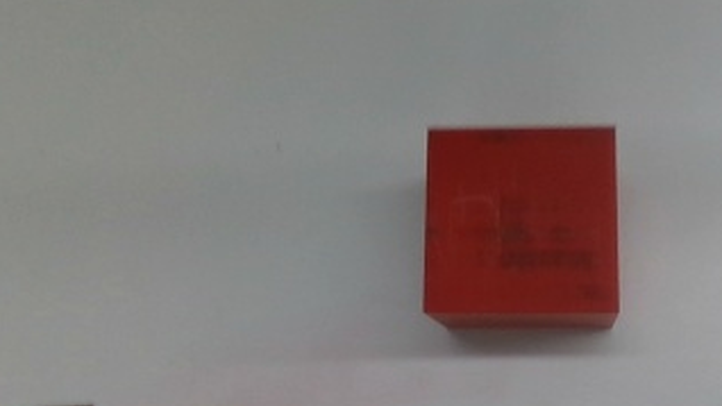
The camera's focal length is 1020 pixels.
Taking 0.3 metres as the threshold, is the spot at (32, 57) beyond it from the camera?

yes

What depth would a depth sensor at the camera report for the spot at (46, 221)? I need it in m. Digits only.

0.35

What's the camera depth reading for the spot at (89, 259)? I need it in m. Digits only.

0.34

